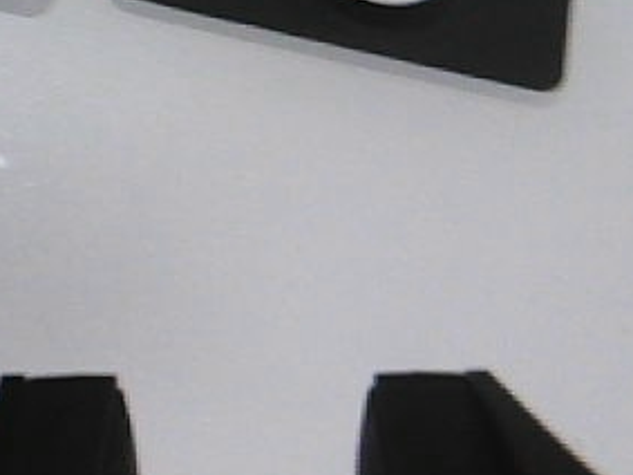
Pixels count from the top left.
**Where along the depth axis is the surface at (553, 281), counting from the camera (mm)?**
467

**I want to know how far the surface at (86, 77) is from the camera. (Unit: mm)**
450

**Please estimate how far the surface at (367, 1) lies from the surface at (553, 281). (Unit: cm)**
14.2

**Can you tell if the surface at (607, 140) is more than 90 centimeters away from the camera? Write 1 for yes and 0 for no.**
0

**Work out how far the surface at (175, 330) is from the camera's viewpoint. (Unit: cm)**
42.3

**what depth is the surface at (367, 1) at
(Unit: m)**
0.478

